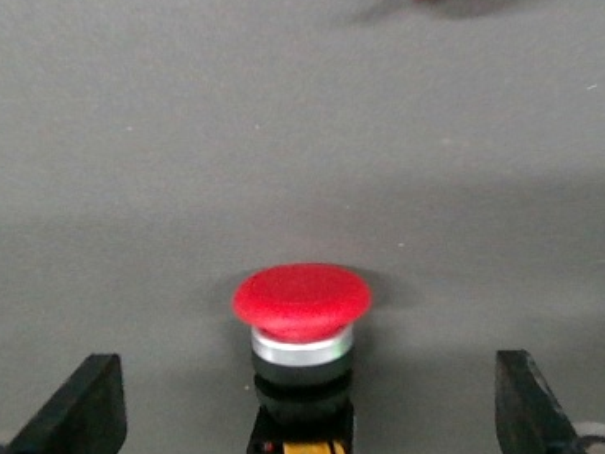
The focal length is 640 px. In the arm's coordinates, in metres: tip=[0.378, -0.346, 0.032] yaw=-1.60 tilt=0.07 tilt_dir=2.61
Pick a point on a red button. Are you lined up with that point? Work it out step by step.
Red button: at (301, 303)
Where the gripper would land: (315, 374)
Gap right in the image ≈ -0.004 m
Gap up in the image ≈ 0.020 m
Image right, in the arm's axes = (cos(yaw), sin(yaw)) = (cos(-1.60), sin(-1.60)) = (-0.029, -1.000)
Image up, in the arm's axes = (-sin(yaw), cos(yaw)) = (1.000, -0.029)
Move = gap right × image right + gap up × image up = -0.004 × (-0.029, -1.000) + 0.020 × (1.000, -0.029) = (0.020, 0.003) m
Goal = tip + move = (0.378, -0.346) + (0.020, 0.003) = (0.398, -0.343) m
Distance to move = √(0.020² + 0.003²) = 0.02022 m
Lined up (within 0.02 m)? 0.02022 ≥ 0.02, so no
